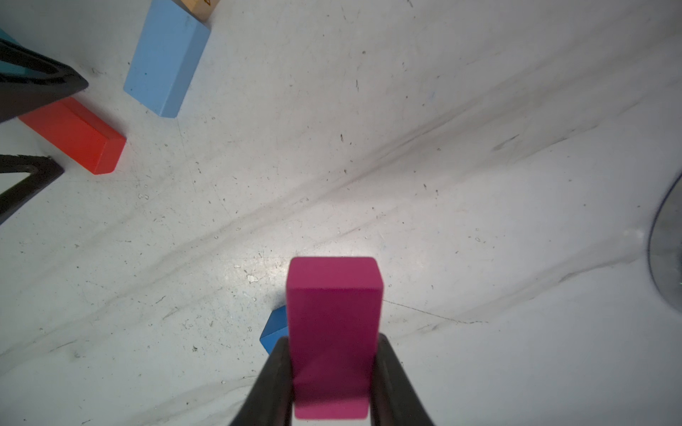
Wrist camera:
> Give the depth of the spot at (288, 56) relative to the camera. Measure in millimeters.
167mm, roughly.
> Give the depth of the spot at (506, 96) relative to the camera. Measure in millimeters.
165mm, roughly.
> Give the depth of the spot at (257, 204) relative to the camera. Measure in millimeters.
194mm, roughly.
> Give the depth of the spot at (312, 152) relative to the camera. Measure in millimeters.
182mm, roughly.
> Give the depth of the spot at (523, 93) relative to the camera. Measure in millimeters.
164mm, roughly.
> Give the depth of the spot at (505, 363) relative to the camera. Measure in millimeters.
214mm, roughly.
